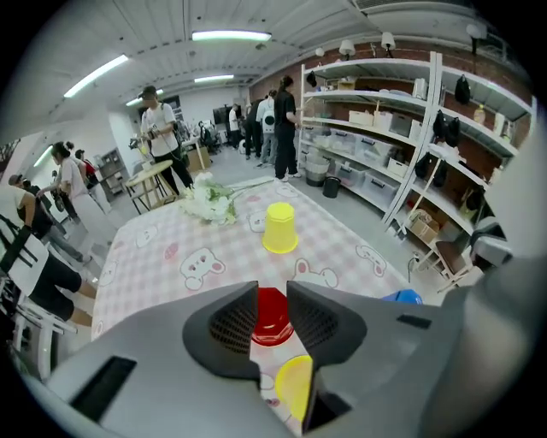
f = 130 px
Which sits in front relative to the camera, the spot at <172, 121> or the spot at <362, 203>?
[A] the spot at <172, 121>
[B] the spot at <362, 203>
[A] the spot at <172, 121>

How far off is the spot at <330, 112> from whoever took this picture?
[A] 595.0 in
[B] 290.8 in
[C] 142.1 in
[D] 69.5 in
[D] 69.5 in

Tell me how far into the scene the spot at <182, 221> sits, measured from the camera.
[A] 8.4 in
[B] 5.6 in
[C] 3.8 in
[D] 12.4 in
[D] 12.4 in

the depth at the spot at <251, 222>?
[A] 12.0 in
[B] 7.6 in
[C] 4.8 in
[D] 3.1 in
[A] 12.0 in

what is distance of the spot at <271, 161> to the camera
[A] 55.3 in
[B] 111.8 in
[B] 111.8 in

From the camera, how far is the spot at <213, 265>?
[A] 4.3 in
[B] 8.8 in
[B] 8.8 in

